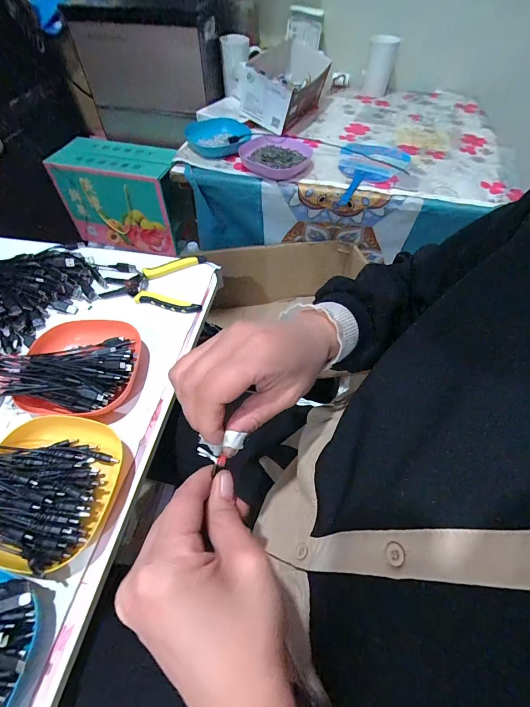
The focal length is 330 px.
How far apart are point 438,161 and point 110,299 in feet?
2.353

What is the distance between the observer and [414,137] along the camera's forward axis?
76.9 centimetres

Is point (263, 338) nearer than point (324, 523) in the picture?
Yes

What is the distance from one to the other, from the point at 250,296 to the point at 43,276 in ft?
1.573

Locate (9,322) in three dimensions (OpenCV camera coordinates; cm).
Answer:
(-35.6, -4.3, 45.9)

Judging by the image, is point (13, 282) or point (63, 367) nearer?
point (63, 367)

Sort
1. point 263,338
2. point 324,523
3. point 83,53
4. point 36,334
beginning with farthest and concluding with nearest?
point 83,53
point 36,334
point 324,523
point 263,338

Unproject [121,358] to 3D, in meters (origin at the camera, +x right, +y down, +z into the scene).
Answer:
(-0.175, 0.006, 0.402)

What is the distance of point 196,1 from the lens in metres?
0.724

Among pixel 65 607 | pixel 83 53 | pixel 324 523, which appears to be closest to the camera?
pixel 324 523

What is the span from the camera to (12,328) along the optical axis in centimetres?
45.6

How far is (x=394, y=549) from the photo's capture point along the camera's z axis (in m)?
0.190

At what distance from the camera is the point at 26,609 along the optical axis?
27.1 cm

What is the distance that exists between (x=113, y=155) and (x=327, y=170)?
559 mm

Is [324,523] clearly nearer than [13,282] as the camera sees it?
Yes

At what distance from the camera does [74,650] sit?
0.282 m

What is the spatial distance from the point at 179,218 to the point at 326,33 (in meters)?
0.728

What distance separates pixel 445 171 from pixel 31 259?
0.787 meters

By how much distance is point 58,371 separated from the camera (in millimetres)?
381

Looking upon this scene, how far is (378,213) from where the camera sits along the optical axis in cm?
67.4

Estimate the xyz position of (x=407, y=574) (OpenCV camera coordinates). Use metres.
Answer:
(0.077, 0.120, 0.179)

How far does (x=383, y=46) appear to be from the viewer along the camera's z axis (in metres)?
0.817

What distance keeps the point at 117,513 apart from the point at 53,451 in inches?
3.74
